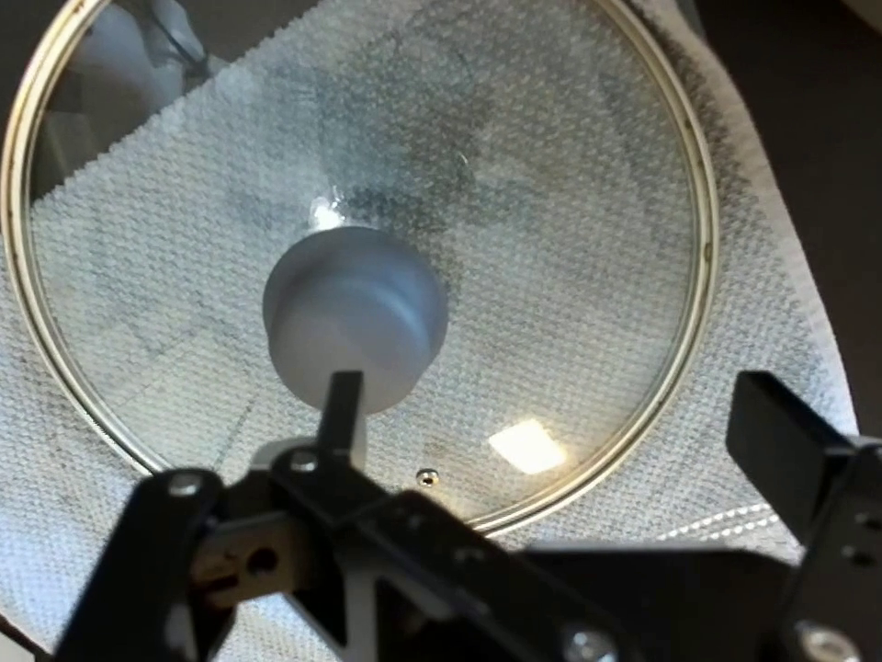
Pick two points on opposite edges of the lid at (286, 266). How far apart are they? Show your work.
Actual span ≈ 26.9 cm
Edges: (11, 266), (713, 266)
Apparent span = 713 − 11 = 702 px
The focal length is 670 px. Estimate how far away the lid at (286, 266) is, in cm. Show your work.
Depth = focal length × actual span ÷ apparent span = 670 × 26.9 ÷ 702 = 25.7 cm
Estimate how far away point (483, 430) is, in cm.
29.8
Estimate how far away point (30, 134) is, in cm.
23.6
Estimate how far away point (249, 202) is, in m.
0.253
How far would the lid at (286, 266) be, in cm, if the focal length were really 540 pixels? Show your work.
Depth = focal length × actual span ÷ apparent span = 540 × 26.9 ÷ 702 = 20.7 cm
